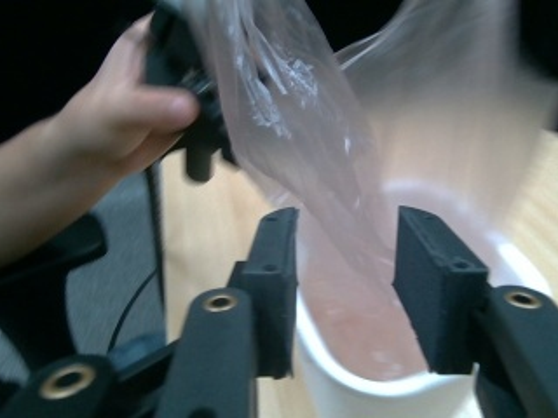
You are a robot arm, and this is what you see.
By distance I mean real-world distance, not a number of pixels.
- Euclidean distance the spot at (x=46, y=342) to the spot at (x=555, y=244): 57.6 cm.
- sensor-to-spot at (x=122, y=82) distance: 22.7 cm.
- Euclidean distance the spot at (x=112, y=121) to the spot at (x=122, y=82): 2.3 cm.
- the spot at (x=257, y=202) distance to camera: 49.9 cm.
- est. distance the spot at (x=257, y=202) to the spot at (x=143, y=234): 102.0 cm.
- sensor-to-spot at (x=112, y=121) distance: 22.8 cm.
